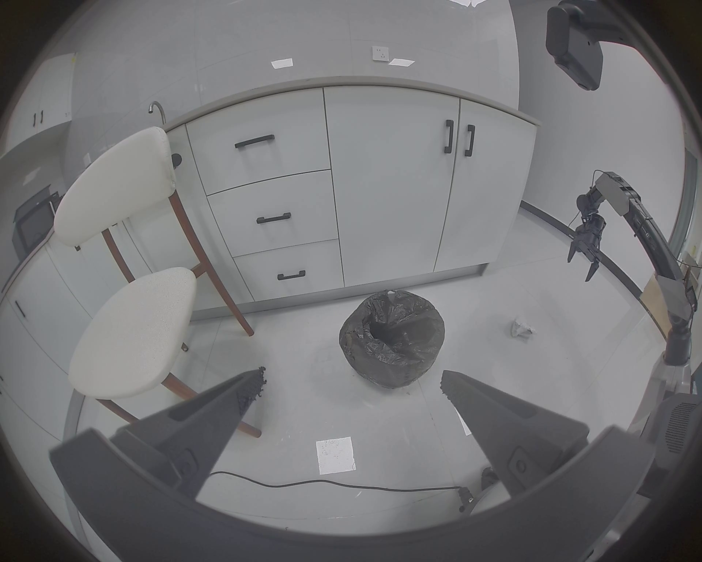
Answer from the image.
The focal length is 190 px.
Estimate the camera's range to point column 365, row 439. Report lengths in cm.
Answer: 44.4cm.
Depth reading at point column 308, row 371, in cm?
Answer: 61.8cm.
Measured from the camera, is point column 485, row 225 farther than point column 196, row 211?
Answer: Yes.
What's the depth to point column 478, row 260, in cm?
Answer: 81.0cm.
